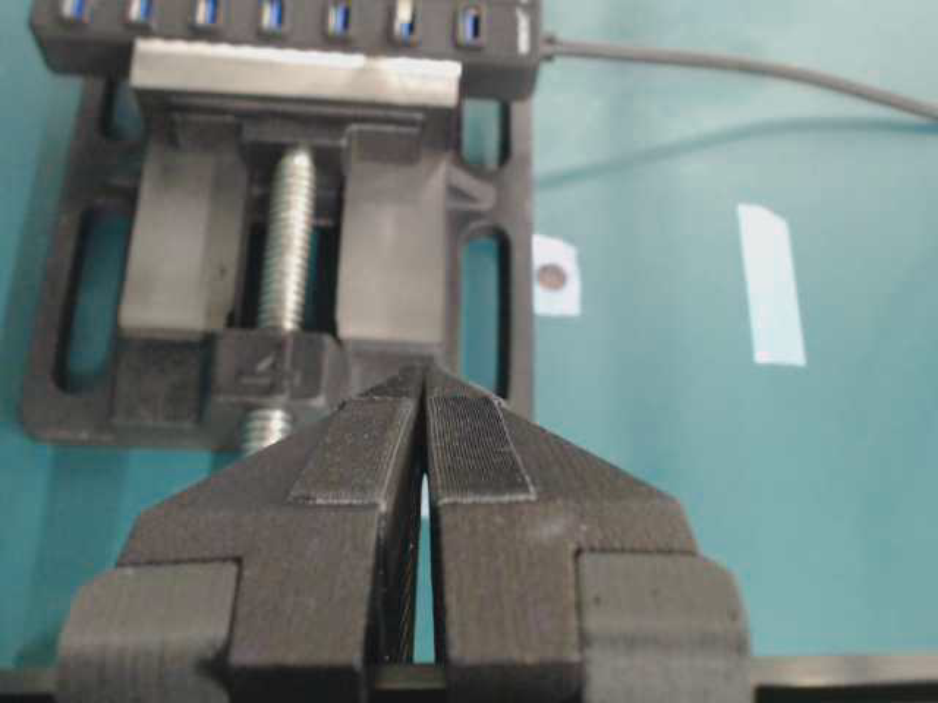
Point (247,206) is 0.021m above the work surface.
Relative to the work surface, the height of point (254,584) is 0.215m.
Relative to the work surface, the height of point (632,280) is 0.000m.
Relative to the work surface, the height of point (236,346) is 0.047m.
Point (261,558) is 0.213m above the work surface.
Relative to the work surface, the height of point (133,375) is 0.022m.
